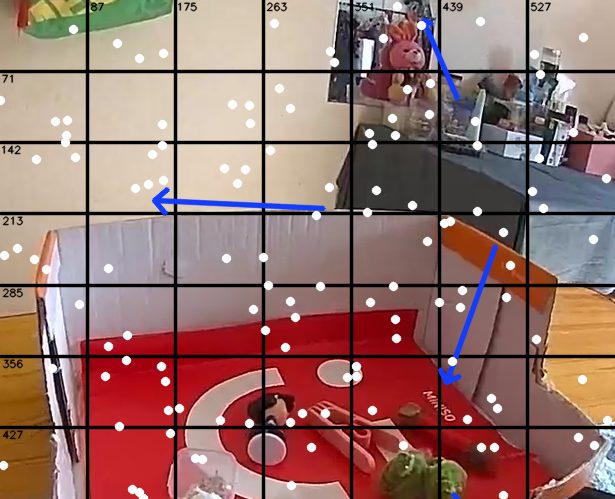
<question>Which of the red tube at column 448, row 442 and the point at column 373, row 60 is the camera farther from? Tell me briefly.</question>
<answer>The point at column 373, row 60 is the farther one.</answer>
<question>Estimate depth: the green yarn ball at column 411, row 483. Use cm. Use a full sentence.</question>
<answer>The green yarn ball at column 411, row 483 sits about 25 centimetres away.</answer>
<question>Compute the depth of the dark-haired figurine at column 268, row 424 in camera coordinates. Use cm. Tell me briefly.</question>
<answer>I'd say 29 centimetres.</answer>
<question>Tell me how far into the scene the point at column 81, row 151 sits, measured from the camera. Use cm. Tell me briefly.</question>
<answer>I'd estimate 123 centimetres.</answer>
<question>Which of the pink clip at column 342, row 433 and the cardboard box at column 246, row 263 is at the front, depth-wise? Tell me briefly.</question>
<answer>It's the pink clip.</answer>
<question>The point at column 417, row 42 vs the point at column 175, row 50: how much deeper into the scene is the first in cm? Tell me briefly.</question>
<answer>That's about 20 centimetres.</answer>
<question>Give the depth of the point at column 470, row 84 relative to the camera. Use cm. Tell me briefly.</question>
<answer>I'd say 144 centimetres.</answer>
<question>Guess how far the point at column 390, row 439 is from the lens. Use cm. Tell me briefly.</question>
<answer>30 centimetres or so.</answer>
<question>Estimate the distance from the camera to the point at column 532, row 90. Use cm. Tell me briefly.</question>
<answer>145 centimetres from the camera.</answer>
